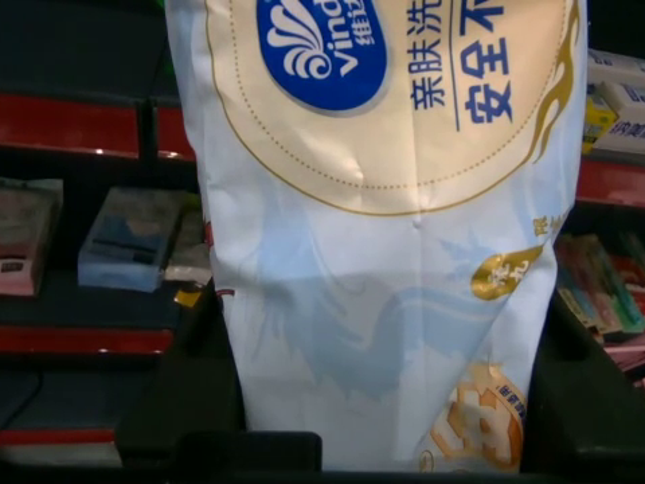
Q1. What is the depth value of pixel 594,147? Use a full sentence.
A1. From the viewpoint of this photo, pixel 594,147 is 0.413 meters away.

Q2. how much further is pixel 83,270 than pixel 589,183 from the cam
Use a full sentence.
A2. The front-to-back separation from pixel 589,183 back to pixel 83,270 is 0.236 meters.

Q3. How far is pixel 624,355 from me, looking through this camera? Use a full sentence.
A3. The distance from the camera to pixel 624,355 is 0.508 meters.

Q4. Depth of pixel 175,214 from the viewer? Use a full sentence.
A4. The image puts pixel 175,214 at a depth of 0.734 meters.

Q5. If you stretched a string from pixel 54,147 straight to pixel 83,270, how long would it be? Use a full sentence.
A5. distance from pixel 54,147 to pixel 83,270 is roughly 0.358 meters

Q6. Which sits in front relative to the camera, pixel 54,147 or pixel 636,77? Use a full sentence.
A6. Depth-wise, of pixel 54,147 and pixel 636,77, the nearer is pixel 54,147.

